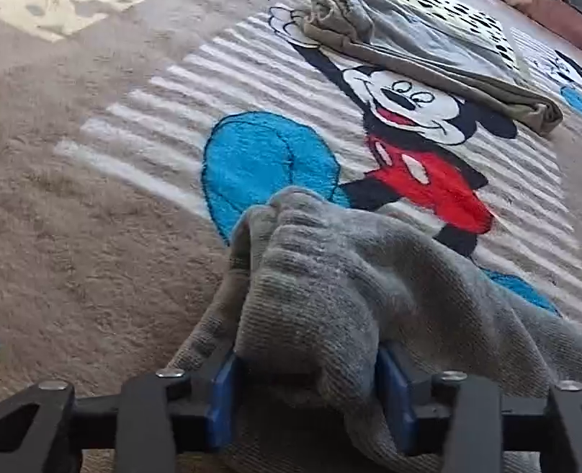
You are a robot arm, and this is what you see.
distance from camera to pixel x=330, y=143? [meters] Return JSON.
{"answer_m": 0.319}
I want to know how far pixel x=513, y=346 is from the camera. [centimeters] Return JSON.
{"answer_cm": 16.4}
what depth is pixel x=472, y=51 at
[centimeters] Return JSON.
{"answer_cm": 56.4}
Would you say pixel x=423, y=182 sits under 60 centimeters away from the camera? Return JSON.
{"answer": true}
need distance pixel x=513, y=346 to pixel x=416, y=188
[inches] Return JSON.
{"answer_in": 6.3}
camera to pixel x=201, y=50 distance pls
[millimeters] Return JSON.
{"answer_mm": 360}
